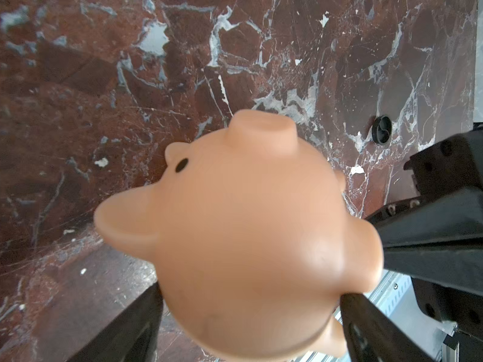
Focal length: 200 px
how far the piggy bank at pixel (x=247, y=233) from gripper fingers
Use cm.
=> 4.1 centimetres
